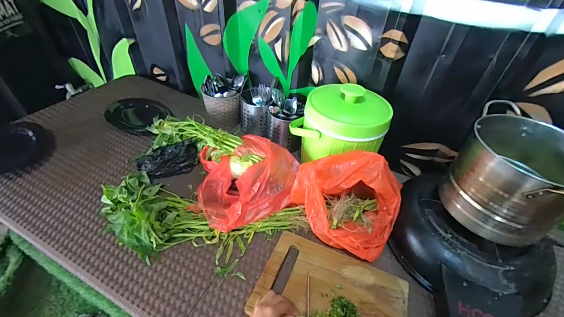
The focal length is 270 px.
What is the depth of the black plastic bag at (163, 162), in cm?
78.8
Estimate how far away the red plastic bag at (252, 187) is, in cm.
70.8
